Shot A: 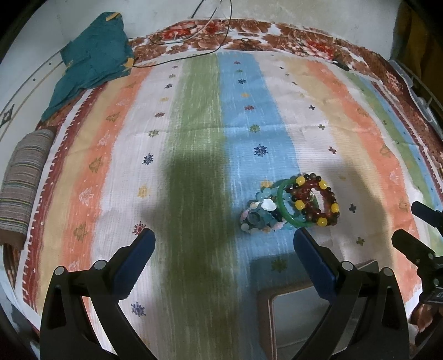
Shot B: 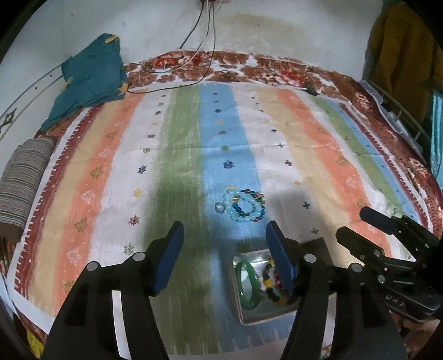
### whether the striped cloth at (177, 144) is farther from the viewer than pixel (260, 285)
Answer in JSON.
{"estimate": true}

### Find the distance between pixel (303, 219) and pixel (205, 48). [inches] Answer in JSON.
{"estimate_in": 38.1}

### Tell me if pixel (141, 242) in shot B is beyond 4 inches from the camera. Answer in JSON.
{"estimate": true}

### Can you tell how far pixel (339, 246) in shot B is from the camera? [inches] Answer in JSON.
{"estimate_in": 10.0}

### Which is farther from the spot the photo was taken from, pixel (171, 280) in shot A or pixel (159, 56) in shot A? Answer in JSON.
{"estimate": "pixel (159, 56) in shot A"}

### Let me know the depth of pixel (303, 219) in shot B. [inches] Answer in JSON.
{"estimate_in": 11.6}

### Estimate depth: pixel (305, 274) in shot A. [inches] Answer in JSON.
{"estimate_in": 7.2}

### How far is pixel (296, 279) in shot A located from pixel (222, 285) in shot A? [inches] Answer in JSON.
{"estimate_in": 3.7}

